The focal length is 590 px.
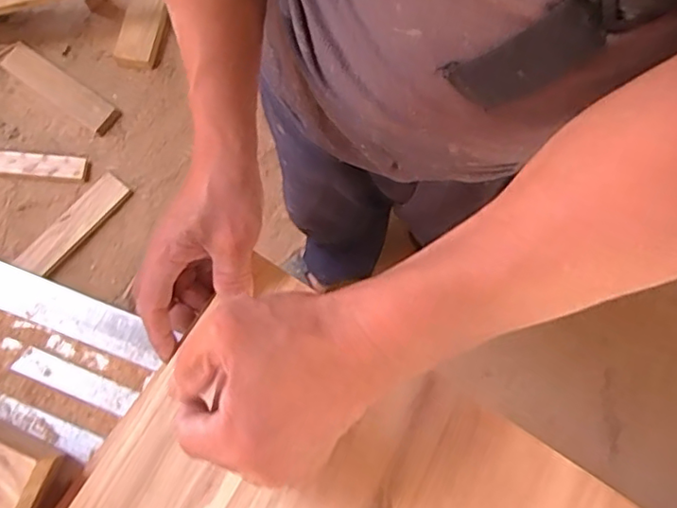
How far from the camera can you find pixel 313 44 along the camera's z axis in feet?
1.269

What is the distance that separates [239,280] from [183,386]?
0.348ft

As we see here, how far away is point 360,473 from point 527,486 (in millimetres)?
103

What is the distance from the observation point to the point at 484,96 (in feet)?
1.017

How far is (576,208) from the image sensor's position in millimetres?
266

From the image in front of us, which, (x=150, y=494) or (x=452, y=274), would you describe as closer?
(x=452, y=274)

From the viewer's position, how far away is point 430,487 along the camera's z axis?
0.416 m

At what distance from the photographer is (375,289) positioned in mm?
307

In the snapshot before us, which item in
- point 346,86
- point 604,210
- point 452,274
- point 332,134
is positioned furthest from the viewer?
point 332,134

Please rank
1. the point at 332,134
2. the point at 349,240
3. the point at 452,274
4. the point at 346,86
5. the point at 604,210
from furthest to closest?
the point at 349,240 > the point at 332,134 > the point at 346,86 > the point at 452,274 > the point at 604,210

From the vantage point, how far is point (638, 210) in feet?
0.837

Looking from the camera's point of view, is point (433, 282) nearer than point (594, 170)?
No

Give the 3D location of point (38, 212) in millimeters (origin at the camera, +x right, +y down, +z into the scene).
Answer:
(-697, -95, 1282)

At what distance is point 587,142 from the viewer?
0.905 ft

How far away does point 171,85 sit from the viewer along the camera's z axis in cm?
138.7

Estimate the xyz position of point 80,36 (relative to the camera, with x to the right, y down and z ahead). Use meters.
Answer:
(-0.663, -0.557, 1.372)

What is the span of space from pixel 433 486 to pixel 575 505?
3.40 inches

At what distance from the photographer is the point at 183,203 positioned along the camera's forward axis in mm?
393

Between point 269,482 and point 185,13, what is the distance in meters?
0.291

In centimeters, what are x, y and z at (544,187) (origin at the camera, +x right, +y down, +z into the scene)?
(9.0, -3.2, 28.1)

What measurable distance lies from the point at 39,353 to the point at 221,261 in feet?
0.574

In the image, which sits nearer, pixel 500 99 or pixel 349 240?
pixel 500 99

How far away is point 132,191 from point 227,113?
39.74 inches
